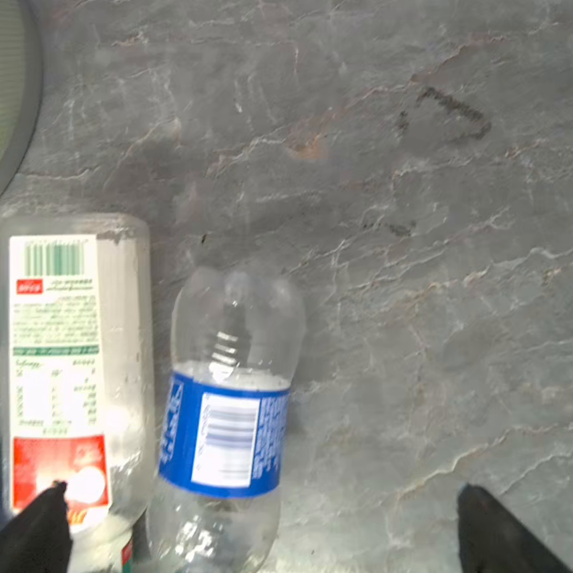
### in this photo, which way does the blue label @ (x=226, y=428) have to slide to end up at the red label @ (x=48, y=461): right or left?
left

### Is the blue label @ (x=226, y=428) too wide for a 3.1 cm grip?
yes

